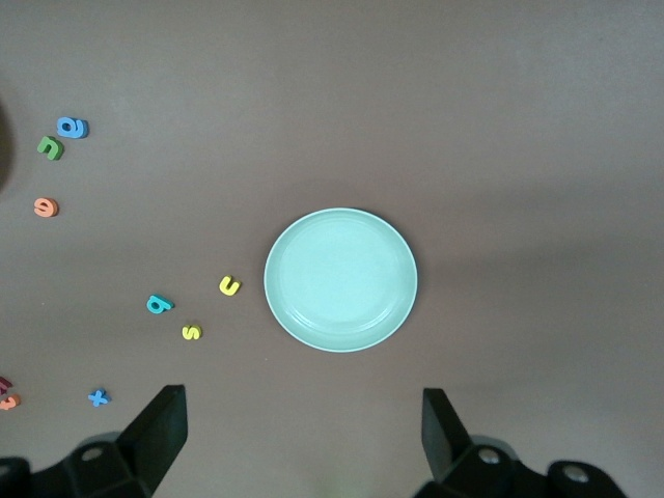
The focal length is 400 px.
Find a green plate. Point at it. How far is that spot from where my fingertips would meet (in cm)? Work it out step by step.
Where the fingertips would meet: at (308, 396), depth ≈ 16.4 cm
Green plate: at (341, 280), depth ≈ 54.1 cm
Forward = object depth − fingertip depth = 54.1 − 16.4 = 37.7 cm
Right of the fingertips ≈ 2.1 cm
Down from the fingertips ≈ -1.9 cm
Total distance = √(forward² + right² + down²) = √(37.7² + 2.1² + (-1.9)²) = 37.8 cm
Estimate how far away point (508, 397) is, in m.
0.583
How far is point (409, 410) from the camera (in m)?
0.596
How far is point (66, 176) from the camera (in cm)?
52.1
